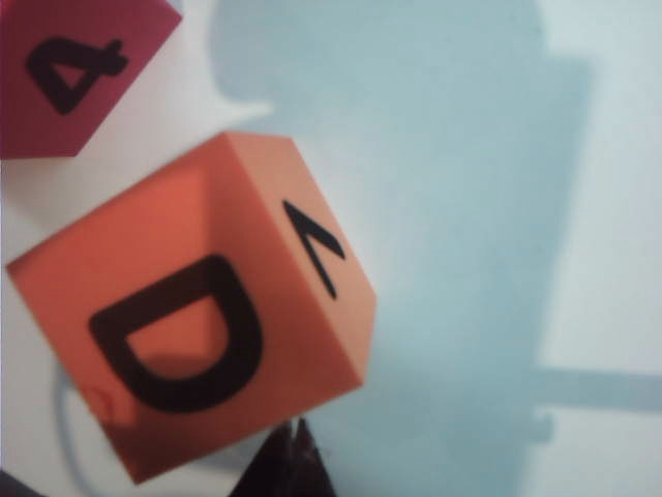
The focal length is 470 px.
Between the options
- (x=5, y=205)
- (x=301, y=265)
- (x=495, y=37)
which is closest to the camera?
(x=301, y=265)

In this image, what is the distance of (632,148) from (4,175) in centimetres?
17.2

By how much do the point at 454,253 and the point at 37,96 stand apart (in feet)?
0.345

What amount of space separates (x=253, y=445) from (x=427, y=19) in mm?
131

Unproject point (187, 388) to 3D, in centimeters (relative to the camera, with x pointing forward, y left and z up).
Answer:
(8.7, 2.8, -2.6)

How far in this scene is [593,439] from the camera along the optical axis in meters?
0.133

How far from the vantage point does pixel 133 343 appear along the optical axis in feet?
0.284

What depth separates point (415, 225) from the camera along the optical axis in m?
0.127

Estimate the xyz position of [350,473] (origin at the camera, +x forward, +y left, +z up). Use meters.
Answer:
(0.145, -0.004, -0.070)

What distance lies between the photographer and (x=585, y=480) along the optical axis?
0.447 ft

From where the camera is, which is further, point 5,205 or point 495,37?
point 5,205

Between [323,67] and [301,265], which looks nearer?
[301,265]

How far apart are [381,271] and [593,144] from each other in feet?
0.204

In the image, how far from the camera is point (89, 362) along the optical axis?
0.291ft

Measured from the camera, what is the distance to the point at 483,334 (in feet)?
0.430

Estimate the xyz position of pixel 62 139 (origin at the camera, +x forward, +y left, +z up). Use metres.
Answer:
(0.121, 0.070, 0.028)

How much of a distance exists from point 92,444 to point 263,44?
0.136 metres

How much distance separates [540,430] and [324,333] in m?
0.088

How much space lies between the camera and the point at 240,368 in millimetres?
85

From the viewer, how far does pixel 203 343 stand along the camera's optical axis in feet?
0.279

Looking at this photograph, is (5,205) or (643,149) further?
(5,205)

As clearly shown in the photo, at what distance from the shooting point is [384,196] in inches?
4.98

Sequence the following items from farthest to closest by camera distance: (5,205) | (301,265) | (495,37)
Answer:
(5,205) → (495,37) → (301,265)
